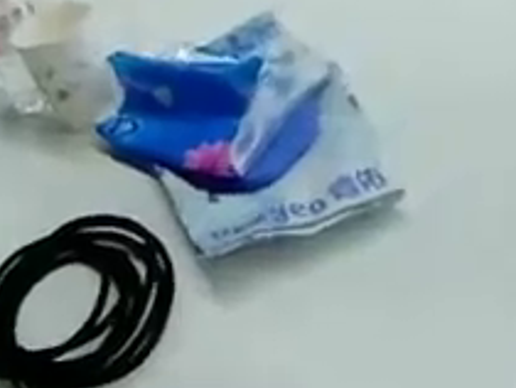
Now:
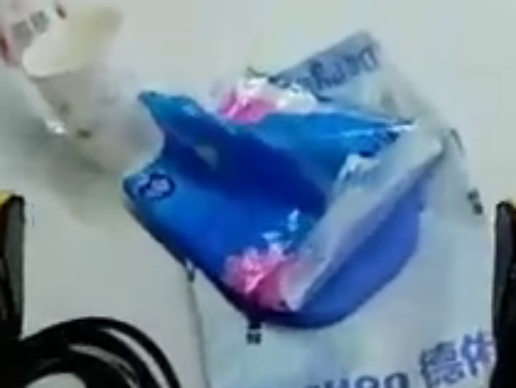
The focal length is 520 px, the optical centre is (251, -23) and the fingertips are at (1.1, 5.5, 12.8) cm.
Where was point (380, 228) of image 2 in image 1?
[291, 118]
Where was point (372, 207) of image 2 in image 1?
[284, 106]
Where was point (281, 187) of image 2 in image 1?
[221, 106]
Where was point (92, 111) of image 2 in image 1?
[70, 74]
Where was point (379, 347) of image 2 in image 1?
[302, 187]
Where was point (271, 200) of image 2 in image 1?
[214, 116]
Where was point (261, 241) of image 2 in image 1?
[211, 139]
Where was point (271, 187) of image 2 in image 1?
[213, 108]
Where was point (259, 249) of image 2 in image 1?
[210, 142]
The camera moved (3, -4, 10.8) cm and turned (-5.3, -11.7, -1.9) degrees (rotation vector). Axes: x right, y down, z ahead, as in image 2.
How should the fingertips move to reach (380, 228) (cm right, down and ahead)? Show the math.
Match in image 1: (291, 118)
Lens distortion: too large to triangulate
Depth by eye ≈ 18.8 cm
Right of the camera ≈ 5.2 cm
Down from the camera ≈ 10.2 cm
Offset = (right, down, depth) − fingertips = (5.2, 10.2, 18.8) − (1.1, 5.5, 12.8) = (4.1, 4.7, 6.0) cm
Would closing now pinch that exact spot? no
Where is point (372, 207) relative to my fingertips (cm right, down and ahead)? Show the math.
Match in image 1: (284, 106)
Lens distortion: too large to triangulate
Depth by eye ≈ 17.5 cm
Right of the camera ≈ 4.5 cm
Down from the camera ≈ 8.5 cm
Offset = (right, down, depth) − fingertips = (4.5, 8.5, 17.5) − (1.1, 5.5, 12.8) = (3.4, 3.0, 4.7) cm
Would closing now pinch that exact spot? no
